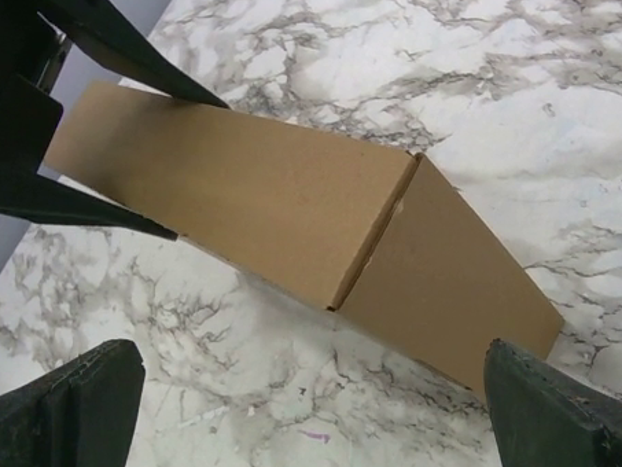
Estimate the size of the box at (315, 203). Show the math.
True size ~ 29.9 cm
Opposite edges: (92, 86), (557, 331)
Apparent size = sqrt((557 - 92)**2 + (331 - 86)**2) = 526 px
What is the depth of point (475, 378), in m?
0.28
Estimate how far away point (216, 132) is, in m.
0.26
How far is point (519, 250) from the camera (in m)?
0.37
